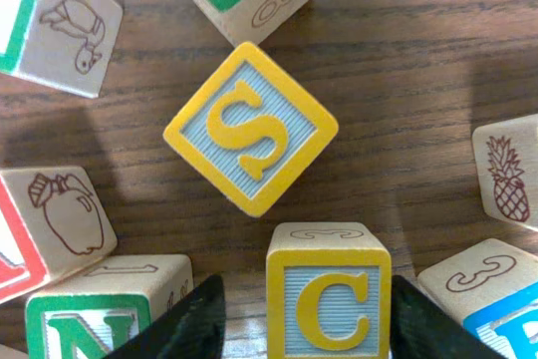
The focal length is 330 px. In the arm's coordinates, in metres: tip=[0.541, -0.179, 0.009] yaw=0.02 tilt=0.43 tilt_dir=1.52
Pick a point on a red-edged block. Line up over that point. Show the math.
Red-edged block: pixel (48, 234)
Spot straight below the gripper: (299, 294)
Offset right in the image ≈ -0.063 m
Offset up in the image ≈ 0.021 m
Image right, in the arm's axes = (cos(yaw), sin(yaw)) = (cos(0.02), sin(0.02)) = (1.000, 0.020)
Image up, in the arm's axes = (-sin(yaw), cos(yaw)) = (-0.020, 1.000)
Move = offset right · image right + offset up · image up = -0.063 · (1.000, 0.020) + 0.021 · (-0.020, 1.000) = (-0.063, 0.020) m
Goal = tip + move = (0.541, -0.179) + (-0.063, 0.020) = (0.478, -0.159) m
Distance to move = √((-0.063)² + 0.020²) = 0.066 m
Lined up to begin with (within 0.02 m)? 0.066 ≥ 0.02, so no
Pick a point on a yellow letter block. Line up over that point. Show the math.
Yellow letter block: pixel (327, 257)
Spot straight below the gripper: (299, 294)
Offset right in the image ≈ 0.005 m
Offset up in the image ≈ 0.017 m
Image right, in the arm's axes = (cos(yaw), sin(yaw)) = (cos(0.02), sin(0.02)) = (1.000, 0.020)
Image up, in the arm's axes = (-sin(yaw), cos(yaw)) = (-0.020, 1.000)
Move = offset right · image right + offset up · image up = 0.005 · (1.000, 0.020) + 0.017 · (-0.020, 1.000) = (0.005, 0.017) m
Goal = tip + move = (0.541, -0.179) + (0.005, 0.017) = (0.546, -0.162) m
Distance to move = √(0.005² + 0.017²) = 0.018 m
Lined up to begin with (within 0.02 m)? 0.018 < 0.02, so yes
